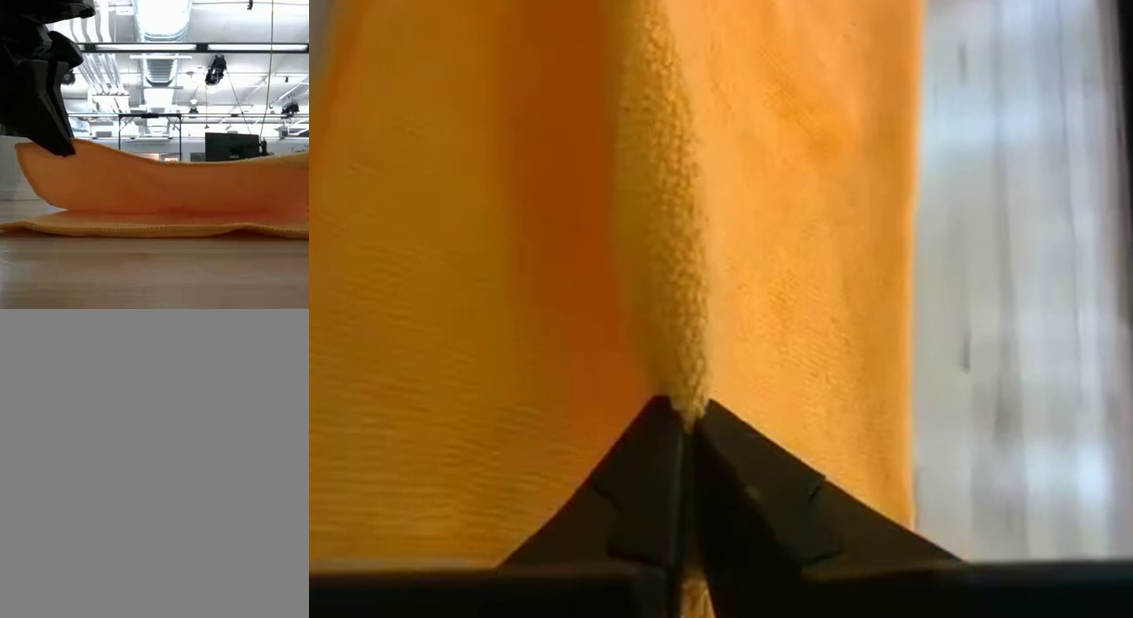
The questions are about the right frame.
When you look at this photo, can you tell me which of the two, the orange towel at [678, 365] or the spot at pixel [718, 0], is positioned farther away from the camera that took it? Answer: spot at pixel [718, 0]
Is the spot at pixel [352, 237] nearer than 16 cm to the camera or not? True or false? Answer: true
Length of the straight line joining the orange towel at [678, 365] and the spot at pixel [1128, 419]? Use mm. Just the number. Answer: 466
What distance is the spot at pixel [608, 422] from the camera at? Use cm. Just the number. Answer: 15.2
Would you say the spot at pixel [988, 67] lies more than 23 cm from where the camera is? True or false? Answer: true
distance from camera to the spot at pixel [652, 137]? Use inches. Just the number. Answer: 5.1
